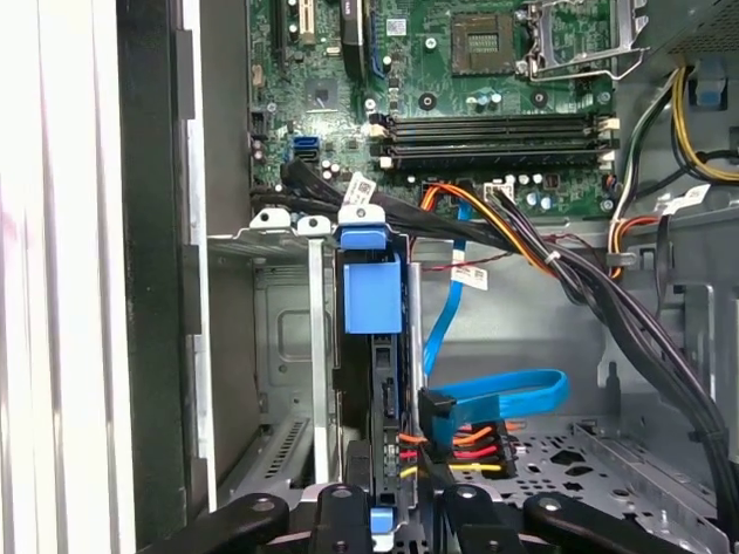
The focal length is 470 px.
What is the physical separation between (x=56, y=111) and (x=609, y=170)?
399 millimetres

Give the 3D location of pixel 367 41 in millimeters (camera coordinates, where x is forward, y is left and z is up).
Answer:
(275, 1, 139)

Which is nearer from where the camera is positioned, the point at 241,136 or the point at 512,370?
the point at 241,136

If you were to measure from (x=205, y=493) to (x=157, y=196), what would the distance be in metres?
0.108

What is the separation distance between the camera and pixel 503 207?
27.6 centimetres

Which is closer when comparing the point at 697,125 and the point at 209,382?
the point at 209,382

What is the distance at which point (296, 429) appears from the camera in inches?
11.57

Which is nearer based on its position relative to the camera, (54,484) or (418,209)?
(418,209)

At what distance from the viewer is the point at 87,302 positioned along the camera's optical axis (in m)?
0.340

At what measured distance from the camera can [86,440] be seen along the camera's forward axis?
33.9 cm

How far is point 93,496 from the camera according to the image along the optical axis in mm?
339

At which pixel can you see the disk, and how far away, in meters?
[371, 303], 0.175 meters

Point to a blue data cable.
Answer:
(510, 396)

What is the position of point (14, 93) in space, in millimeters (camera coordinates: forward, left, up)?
(341, 263, 136)

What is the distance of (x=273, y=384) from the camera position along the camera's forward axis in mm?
329

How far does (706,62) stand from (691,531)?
0.909 feet

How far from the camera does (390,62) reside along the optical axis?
314mm

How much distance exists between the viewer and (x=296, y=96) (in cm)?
31.7

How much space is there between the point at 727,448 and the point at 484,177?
0.195m
